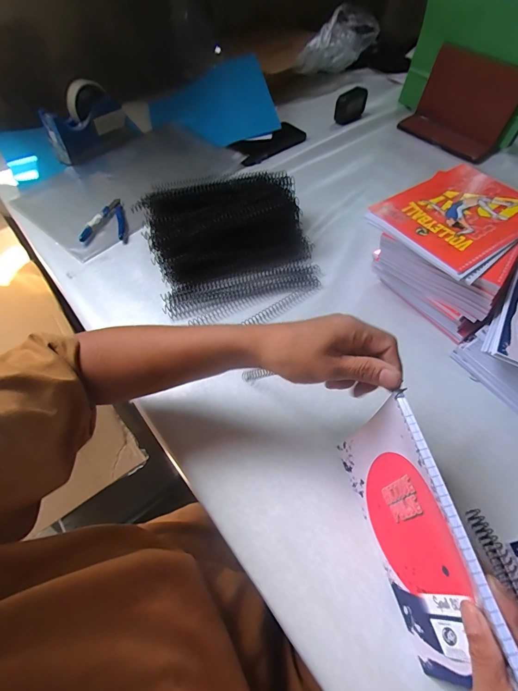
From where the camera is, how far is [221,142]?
2.310 feet

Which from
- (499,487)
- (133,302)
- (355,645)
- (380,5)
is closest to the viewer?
(355,645)

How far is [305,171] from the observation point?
2.124ft

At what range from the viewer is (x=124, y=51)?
969 mm

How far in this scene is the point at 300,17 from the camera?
1011 mm

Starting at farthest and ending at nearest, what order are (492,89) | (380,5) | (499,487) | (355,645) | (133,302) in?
(380,5)
(492,89)
(133,302)
(499,487)
(355,645)

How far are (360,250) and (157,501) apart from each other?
55.7cm

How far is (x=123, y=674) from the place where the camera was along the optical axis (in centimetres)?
20.1

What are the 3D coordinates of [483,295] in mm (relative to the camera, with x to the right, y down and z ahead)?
(261, -58, 386)

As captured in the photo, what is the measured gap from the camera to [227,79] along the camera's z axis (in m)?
0.754

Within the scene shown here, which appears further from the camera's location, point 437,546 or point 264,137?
point 264,137

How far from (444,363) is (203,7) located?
1.037 metres

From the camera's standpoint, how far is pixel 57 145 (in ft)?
2.166

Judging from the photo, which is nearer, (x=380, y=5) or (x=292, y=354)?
(x=292, y=354)

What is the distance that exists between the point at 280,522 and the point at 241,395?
0.148 meters

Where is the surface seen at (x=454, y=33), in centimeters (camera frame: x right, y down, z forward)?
(37.9, -60.4, 64.3)

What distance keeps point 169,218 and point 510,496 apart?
54.6 centimetres

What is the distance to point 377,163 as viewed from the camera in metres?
0.695

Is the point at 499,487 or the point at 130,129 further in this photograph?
the point at 130,129

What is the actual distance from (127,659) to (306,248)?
0.510 metres

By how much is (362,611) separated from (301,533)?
0.080 meters

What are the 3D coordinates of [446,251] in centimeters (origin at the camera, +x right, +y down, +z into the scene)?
(22.3, -11.2, 39.6)

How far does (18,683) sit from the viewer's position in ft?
0.506
